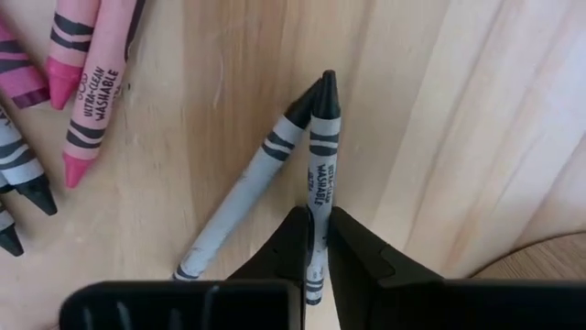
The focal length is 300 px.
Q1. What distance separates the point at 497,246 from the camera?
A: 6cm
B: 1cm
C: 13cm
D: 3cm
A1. C

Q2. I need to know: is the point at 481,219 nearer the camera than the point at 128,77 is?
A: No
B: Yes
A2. A

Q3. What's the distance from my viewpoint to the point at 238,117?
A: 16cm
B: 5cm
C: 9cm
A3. C

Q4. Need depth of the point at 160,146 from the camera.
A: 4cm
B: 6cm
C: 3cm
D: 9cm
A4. D

